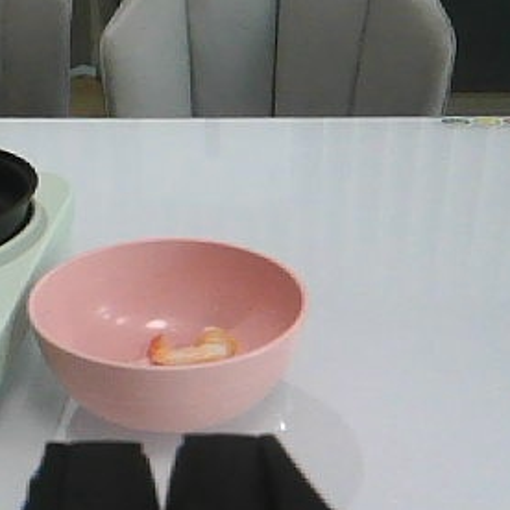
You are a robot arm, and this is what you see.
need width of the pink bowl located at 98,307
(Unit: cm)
Close to 11.7 cm.
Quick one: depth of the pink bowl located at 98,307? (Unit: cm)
Maybe 47.1 cm.
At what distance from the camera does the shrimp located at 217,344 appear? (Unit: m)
The shrimp located at 217,344 sits about 0.450 m away.
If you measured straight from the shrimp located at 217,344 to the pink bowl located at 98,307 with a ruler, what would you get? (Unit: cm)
Approximately 6.5 cm.
